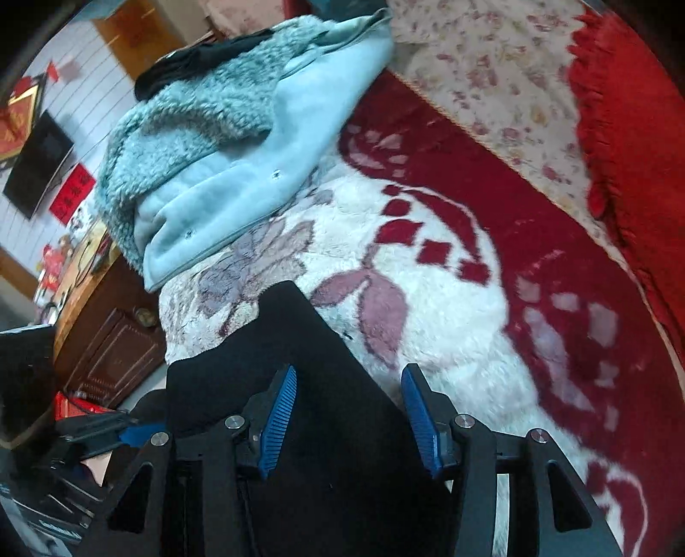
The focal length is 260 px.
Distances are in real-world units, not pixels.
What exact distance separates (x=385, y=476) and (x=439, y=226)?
0.147 m

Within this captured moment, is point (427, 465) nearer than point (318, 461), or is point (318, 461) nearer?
point (427, 465)

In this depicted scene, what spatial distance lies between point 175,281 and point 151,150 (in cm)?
16.3

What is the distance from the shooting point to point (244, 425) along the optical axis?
0.075 meters

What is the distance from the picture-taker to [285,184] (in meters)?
0.239

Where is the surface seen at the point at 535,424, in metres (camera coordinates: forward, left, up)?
(0.085, -0.085, -0.054)

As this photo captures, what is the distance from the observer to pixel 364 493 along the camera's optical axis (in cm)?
9.1

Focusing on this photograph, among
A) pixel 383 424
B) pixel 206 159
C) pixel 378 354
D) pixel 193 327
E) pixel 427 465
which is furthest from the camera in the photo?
pixel 206 159

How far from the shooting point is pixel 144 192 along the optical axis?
0.216 meters

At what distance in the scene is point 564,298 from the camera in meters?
0.106

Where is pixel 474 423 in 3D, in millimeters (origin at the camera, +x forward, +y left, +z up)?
(72, -42, -39)

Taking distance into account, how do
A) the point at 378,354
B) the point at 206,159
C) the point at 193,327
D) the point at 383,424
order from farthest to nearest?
the point at 206,159 > the point at 193,327 > the point at 378,354 > the point at 383,424

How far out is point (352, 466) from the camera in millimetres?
99

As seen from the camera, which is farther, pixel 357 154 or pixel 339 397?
pixel 357 154

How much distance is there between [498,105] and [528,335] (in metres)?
0.332

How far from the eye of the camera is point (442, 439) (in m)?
0.069

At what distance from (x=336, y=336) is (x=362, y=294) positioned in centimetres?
3.3

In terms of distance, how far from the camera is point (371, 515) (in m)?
0.085

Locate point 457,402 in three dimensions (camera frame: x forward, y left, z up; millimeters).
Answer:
(103, -49, -44)

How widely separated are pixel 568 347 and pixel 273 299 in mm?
169

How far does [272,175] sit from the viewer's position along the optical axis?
0.232 m

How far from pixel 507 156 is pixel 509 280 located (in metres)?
0.219

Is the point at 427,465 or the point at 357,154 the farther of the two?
the point at 357,154
